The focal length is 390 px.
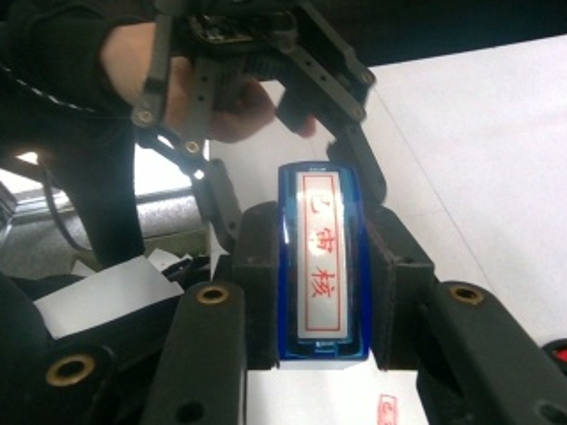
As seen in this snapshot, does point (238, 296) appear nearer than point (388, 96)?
Yes

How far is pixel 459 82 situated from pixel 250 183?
0.275 m

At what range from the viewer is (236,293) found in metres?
0.070

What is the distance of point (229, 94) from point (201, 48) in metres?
0.031

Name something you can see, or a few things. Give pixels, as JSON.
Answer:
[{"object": "small red imprint", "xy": [388, 408]}]

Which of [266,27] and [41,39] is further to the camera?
[41,39]

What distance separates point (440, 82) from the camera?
448mm

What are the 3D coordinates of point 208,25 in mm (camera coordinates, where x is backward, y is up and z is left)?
(-169, 83, 33)

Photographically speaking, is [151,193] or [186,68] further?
[151,193]

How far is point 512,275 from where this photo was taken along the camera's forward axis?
10.89 inches

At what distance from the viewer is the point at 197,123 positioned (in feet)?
0.557

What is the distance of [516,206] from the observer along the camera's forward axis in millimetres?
319

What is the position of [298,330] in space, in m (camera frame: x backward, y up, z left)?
(-0.080, -0.025, -0.003)

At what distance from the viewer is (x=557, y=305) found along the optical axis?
25.9 cm

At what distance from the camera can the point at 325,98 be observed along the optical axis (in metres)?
0.186

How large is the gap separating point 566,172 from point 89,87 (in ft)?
1.268

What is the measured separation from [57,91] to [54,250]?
1237mm

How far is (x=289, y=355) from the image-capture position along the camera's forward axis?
8.0cm
